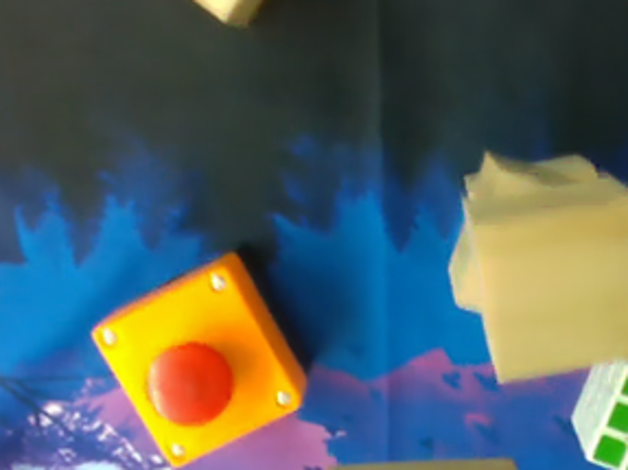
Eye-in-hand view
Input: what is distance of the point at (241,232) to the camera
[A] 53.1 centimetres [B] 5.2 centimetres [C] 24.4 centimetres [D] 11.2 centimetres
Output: [A]
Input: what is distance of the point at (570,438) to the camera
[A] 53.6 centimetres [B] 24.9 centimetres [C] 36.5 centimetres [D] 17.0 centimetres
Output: [A]
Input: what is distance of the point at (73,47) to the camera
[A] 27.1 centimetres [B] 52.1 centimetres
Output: [B]
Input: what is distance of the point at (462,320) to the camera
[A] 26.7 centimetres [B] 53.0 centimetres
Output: [B]
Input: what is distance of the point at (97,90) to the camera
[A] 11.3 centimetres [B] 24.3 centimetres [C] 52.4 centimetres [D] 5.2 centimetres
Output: [C]
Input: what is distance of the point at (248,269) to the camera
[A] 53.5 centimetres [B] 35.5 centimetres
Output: [A]
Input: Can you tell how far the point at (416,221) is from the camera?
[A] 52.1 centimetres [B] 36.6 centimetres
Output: [A]
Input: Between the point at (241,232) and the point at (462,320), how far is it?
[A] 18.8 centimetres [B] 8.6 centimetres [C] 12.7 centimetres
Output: [C]
